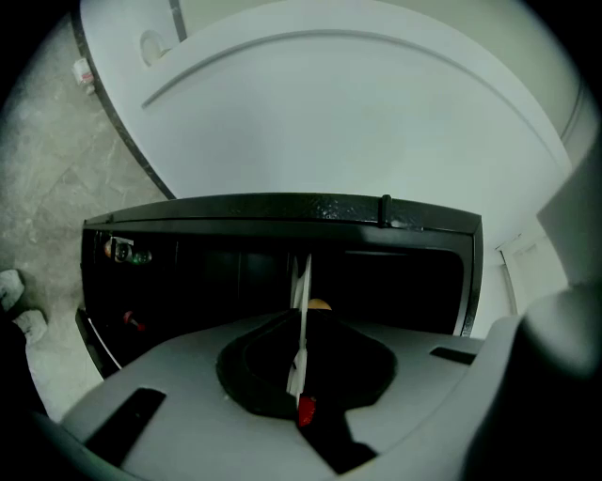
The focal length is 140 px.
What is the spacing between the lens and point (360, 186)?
509 mm

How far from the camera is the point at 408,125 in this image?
0.964 ft

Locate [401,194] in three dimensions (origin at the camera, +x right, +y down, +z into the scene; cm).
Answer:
(41.1, -18.8, 51.2)

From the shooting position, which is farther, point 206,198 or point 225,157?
point 225,157

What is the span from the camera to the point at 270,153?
415 millimetres

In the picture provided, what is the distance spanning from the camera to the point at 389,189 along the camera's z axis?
1.638 ft

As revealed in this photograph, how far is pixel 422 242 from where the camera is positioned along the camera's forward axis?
85mm

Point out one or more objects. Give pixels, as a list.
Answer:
- white plate [301,283]

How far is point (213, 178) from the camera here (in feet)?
1.551

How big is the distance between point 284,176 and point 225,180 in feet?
0.760

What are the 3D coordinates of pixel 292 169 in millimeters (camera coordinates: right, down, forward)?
(-38, -248, 470)

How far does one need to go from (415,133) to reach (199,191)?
0.818 meters

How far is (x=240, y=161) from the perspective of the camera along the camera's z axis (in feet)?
1.406

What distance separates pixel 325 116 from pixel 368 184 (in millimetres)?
290

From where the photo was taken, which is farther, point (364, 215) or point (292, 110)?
point (292, 110)

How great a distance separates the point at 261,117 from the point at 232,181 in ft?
0.852

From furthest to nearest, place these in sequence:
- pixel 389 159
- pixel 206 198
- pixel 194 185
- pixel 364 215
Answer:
pixel 194 185 → pixel 389 159 → pixel 206 198 → pixel 364 215

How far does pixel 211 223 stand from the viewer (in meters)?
0.108
